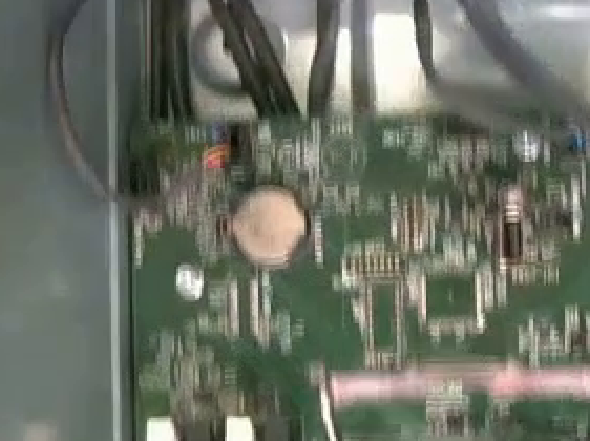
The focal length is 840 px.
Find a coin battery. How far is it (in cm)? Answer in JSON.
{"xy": [269, 223], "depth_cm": 22.5}
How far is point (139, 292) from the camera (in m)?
0.231
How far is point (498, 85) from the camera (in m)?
0.243
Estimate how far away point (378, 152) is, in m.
0.231
